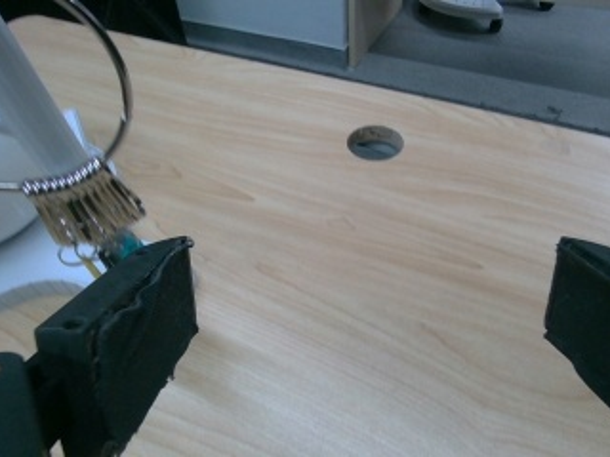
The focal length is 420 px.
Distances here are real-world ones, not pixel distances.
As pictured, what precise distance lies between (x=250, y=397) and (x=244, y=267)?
0.09 meters

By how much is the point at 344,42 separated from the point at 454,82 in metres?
0.43

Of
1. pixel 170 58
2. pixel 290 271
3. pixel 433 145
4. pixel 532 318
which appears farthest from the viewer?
pixel 170 58

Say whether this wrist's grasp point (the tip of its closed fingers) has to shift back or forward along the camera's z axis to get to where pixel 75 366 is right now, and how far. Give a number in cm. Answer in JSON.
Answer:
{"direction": "back", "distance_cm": 5.0}

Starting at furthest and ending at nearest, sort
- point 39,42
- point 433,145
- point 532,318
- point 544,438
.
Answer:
1. point 39,42
2. point 433,145
3. point 532,318
4. point 544,438

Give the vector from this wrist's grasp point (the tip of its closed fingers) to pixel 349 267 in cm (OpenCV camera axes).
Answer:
(1.4, 2.0, 16.7)

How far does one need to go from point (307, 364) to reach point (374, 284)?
0.220ft

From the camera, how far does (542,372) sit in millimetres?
220

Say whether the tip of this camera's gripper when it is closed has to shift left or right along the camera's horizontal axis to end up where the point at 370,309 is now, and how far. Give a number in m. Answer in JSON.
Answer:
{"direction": "right", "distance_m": 0.024}

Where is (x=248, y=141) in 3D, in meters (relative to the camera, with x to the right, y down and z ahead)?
(-0.050, -0.078, 0.377)

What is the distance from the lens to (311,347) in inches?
9.64

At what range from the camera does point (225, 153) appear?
36.9 centimetres

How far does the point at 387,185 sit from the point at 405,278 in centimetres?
8.9

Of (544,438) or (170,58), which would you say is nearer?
(544,438)

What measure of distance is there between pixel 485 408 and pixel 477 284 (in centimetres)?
7.8

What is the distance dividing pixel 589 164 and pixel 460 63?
1.40 m

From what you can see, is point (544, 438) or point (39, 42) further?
point (39, 42)

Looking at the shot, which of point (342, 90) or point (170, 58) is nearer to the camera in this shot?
point (342, 90)

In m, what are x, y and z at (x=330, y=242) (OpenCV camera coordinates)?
(0.019, 0.010, 0.294)

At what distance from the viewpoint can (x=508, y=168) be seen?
32.8cm

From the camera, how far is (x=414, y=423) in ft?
0.69

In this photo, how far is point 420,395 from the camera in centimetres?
22.0

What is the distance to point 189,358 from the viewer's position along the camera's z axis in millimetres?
249

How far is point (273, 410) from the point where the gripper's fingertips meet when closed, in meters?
0.15

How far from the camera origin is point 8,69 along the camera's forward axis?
0.508ft

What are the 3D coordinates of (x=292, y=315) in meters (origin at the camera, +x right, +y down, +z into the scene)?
(-0.007, 0.054, 0.260)

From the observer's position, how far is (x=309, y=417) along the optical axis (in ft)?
0.72
